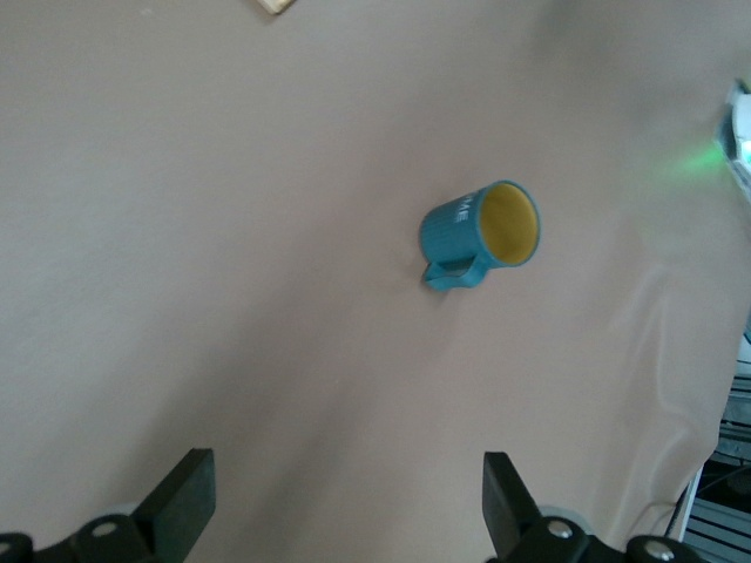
Q1. Teleop here, how wide is the mug at pixel 480,235 so I can set the jaws?
A) 31 mm
B) 48 mm
C) 75 mm
D) 20 mm
A1. C) 75 mm

Q2. I need the length of the mug at pixel 480,235.
A) 116 mm
B) 220 mm
C) 416 mm
A2. A) 116 mm

Q3. Depth estimate for the mug at pixel 480,235, please.
A) 776 mm
B) 401 mm
C) 207 mm
A3. B) 401 mm

